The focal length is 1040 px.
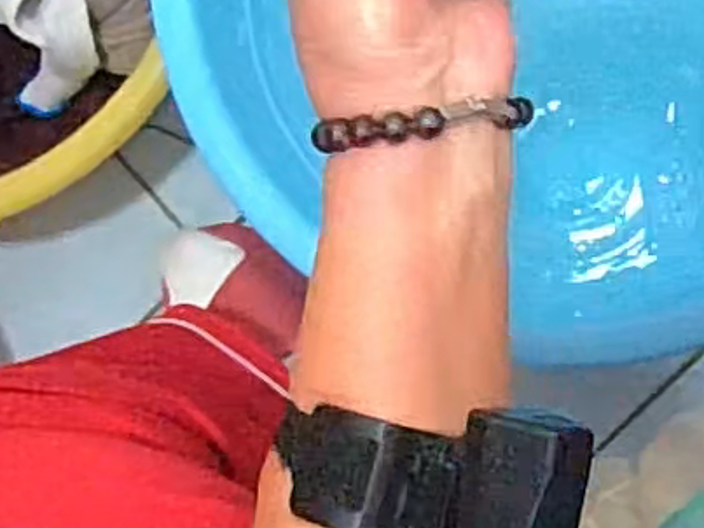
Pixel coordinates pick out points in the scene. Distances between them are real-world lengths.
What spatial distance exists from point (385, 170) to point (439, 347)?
0.06 metres

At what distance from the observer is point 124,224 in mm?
780

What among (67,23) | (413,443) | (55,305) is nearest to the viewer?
(413,443)

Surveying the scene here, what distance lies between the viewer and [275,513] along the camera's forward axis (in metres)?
0.33

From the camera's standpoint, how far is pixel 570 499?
0.962 feet

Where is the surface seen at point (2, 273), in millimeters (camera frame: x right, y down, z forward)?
(-259, 7, 789)

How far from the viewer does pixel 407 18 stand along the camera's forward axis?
31.4cm

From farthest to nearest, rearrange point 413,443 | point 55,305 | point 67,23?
point 55,305
point 67,23
point 413,443

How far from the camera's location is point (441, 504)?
0.30m

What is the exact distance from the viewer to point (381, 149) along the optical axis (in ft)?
1.03

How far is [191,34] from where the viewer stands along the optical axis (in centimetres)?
59.0

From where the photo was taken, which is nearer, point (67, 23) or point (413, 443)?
point (413, 443)

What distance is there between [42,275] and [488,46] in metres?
0.54

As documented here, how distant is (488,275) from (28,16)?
15.87 inches

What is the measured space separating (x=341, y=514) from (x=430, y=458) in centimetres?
3.2

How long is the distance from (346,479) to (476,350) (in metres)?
0.06

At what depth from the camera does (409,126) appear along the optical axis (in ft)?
1.01

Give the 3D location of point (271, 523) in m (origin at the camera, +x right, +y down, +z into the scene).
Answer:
(-0.025, 0.082, 0.329)

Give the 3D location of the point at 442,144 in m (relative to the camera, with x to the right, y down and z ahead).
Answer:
(0.028, -0.037, 0.319)

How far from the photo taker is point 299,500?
12.64 inches

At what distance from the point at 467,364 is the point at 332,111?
0.294ft
